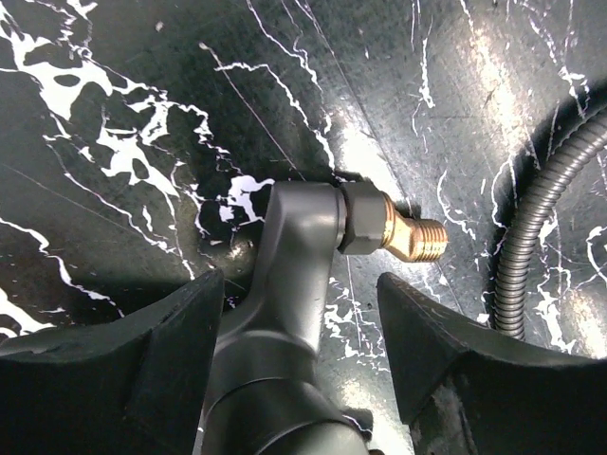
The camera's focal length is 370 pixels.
### checking depth order, the spot at [193, 427] or the spot at [39, 243] nearer the camera?
The spot at [193, 427].

### Estimate how far from the lens the spot at [144, 356] is. Report lengths in m.
I'd estimate 0.077 meters.

### Give me the range from the camera to the spot at [366, 36]. Report lengths in m.
Roughly 0.150 meters.

